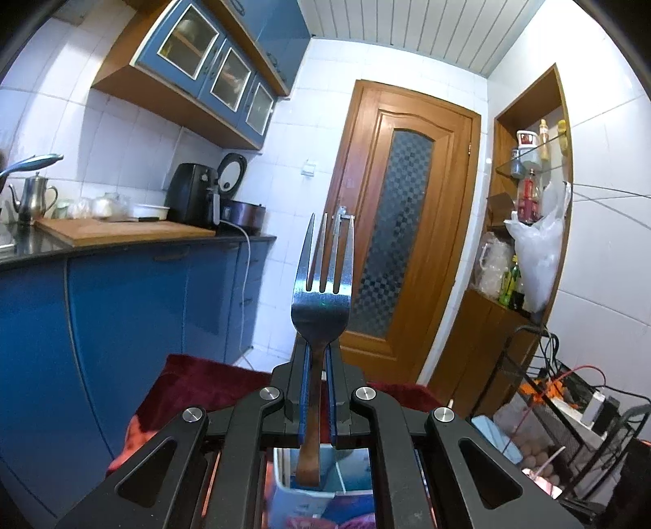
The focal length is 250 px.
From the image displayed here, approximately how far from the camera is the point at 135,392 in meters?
0.584

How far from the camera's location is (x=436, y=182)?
130.2 cm

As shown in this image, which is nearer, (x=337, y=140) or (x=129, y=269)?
(x=129, y=269)

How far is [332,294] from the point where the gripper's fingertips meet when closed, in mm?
29

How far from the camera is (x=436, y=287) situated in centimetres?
140.6

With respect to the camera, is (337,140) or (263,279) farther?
(263,279)

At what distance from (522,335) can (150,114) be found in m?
1.731

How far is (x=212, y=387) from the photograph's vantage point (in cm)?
39.0

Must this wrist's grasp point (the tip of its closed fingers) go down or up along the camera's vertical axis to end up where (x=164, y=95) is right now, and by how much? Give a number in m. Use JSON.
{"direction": "up", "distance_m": 0.741}

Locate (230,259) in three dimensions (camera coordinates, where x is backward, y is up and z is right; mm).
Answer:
(-1090, 86, -407)

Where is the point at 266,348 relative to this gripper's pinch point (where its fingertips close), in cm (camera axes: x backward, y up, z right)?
(-153.3, -45.2, -36.9)

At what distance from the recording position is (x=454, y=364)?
1.132 meters

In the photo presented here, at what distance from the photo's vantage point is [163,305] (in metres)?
0.692

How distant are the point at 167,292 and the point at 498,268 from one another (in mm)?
1433

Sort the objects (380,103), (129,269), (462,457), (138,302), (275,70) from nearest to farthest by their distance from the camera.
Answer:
(462,457)
(129,269)
(138,302)
(275,70)
(380,103)

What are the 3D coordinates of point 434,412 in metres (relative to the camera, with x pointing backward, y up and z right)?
(-0.066, -0.043, 0.037)

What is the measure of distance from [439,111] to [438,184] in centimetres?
51.3

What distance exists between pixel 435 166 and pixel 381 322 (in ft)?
3.335

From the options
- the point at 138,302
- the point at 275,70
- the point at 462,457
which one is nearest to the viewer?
the point at 462,457

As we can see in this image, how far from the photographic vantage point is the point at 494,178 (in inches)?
43.30

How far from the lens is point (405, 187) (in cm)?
134.1

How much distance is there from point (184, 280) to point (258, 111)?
1.085 m

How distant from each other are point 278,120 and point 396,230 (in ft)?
3.414

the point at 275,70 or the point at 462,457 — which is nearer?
the point at 462,457

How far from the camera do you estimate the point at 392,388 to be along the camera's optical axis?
52.1 cm

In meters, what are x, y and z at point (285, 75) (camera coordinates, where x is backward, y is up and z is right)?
(-1.173, 1.253, -0.213)

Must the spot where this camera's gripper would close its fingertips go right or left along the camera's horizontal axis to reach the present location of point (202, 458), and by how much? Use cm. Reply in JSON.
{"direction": "left", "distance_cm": 3.5}
